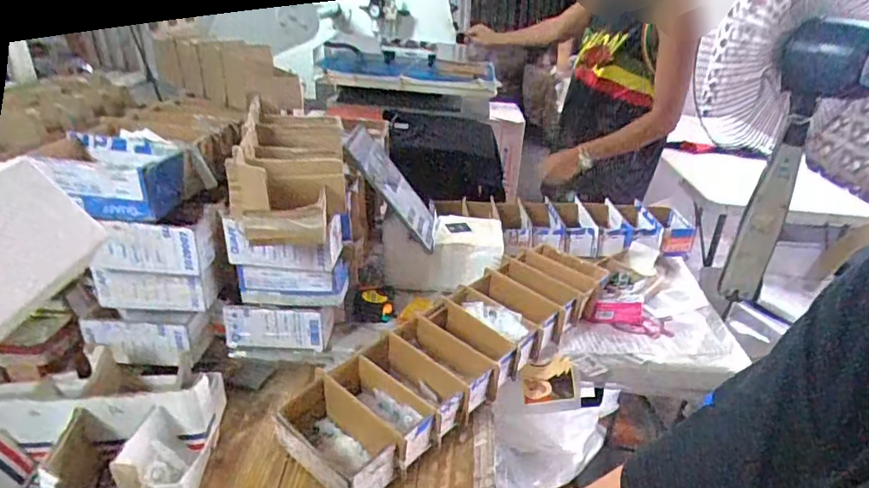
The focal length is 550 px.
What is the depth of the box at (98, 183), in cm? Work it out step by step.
Edge pixels: (30, 155), (184, 165)
Physical size ≈ 20.7 cm
Size in the image = sqrt((184 - 30)^2 + (165 - 155)^2) = 154 px
Distance from the camera = focal length * physical size / size in the image = 550 * 20.7 / 154 = 73.9 cm
